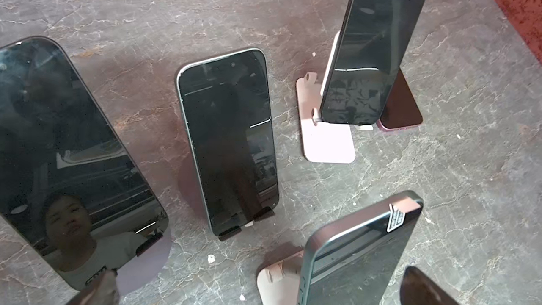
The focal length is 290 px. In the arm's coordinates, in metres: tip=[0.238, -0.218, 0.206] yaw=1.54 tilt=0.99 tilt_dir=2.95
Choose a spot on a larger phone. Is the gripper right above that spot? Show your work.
Larger phone: pixel (221, 84)
Where the gripper would land: (211, 286)
Gap right in the picture ≈ -0.012 m, ignoring height (the point only appears right of the landing spot because of the viewpoint)
Gap up in the picture ≈ 0.120 m
Picture right, in the arm's axes = (cos(yaw), sin(yaw)) = (cos(1.54), sin(1.54)) = (0.031, 1.000)
Picture up, in the arm's axes = (-sin(yaw), cos(yaw)) = (-1.000, 0.031)
Move = gap right * picture right + gap up * picture up = -0.012 * (0.031, 1.000) + 0.120 * (-1.000, 0.031) = (-0.120, -0.008) m
New position = tip + move = (0.238, -0.218) + (-0.120, -0.008) = (0.118, -0.226) m
Distance to move = sqrt((-0.120)^2 + (-0.008)^2) = 0.120 m
Lined up (within 0.02 m)? 0.120 >= 0.02, so no
